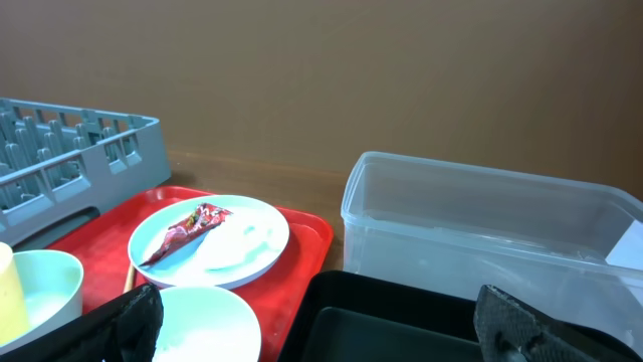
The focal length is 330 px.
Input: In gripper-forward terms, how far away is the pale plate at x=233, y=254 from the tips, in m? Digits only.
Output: 0.240
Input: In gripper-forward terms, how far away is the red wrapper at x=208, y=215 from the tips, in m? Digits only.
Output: 0.306
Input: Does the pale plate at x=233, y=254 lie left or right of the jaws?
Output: left
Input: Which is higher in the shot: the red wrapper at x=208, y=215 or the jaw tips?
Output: The red wrapper at x=208, y=215.
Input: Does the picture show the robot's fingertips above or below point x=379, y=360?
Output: Above.
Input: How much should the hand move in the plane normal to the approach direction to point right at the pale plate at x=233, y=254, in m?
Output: left 0.101 / down 0.167
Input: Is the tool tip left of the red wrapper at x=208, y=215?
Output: No.
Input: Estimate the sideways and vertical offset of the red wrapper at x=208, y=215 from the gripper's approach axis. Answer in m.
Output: left 0.150 / down 0.153
